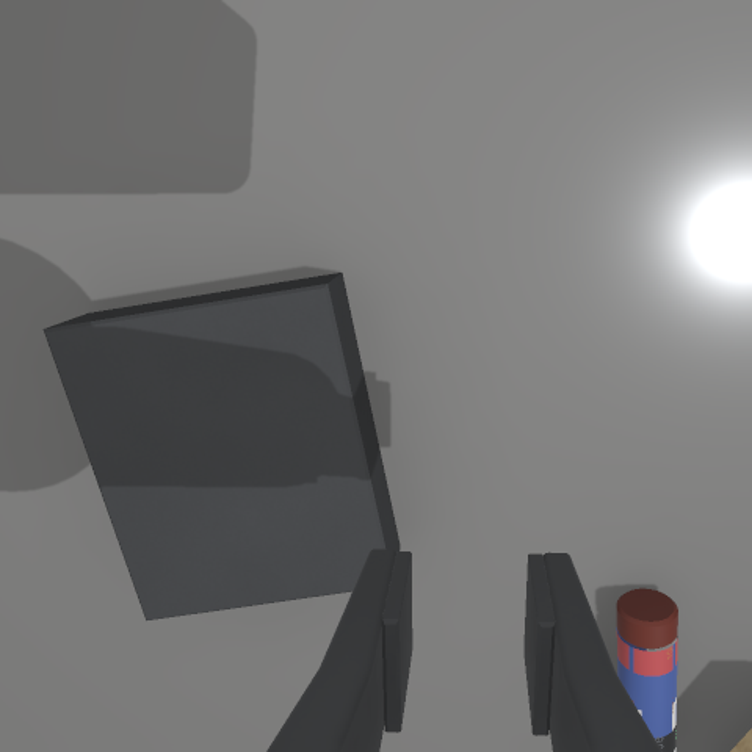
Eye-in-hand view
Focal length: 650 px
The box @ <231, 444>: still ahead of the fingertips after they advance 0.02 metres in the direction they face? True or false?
true
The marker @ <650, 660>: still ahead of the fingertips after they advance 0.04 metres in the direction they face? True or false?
true
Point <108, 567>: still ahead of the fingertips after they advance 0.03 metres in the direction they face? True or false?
true
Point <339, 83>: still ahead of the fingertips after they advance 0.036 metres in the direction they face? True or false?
true
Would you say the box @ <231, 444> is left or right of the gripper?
left
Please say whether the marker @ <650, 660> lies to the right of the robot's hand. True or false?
true
